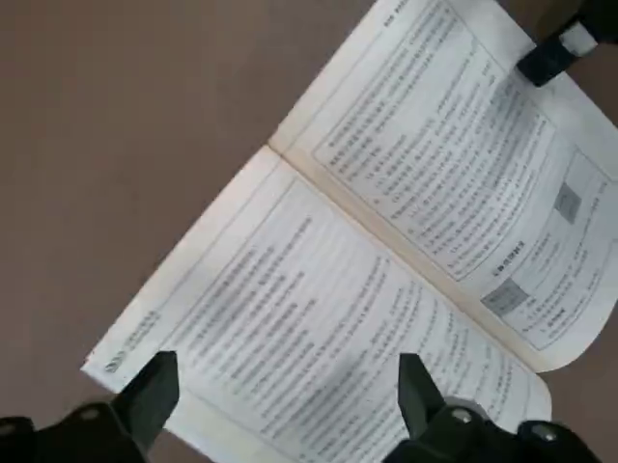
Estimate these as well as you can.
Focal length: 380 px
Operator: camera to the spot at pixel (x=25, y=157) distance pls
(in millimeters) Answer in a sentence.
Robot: I'd say 195 millimeters.
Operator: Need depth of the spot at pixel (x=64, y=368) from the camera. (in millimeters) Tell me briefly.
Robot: 205 millimeters.
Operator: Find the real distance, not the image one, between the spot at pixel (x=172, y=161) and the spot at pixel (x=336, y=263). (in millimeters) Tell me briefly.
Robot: Around 107 millimeters, point to point.
